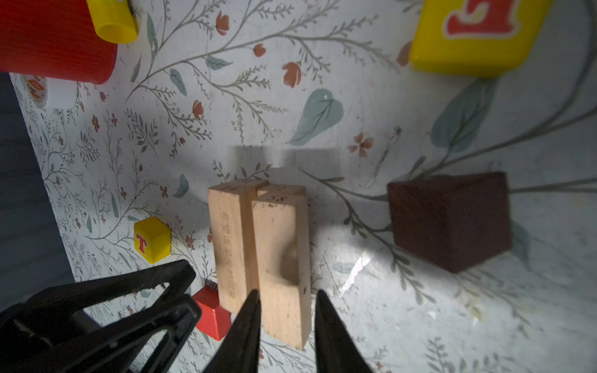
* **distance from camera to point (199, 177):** 165mm.
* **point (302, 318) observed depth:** 106mm.
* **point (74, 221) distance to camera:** 350mm.
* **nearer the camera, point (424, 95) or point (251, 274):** Point (424, 95).
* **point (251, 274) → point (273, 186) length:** 48mm.
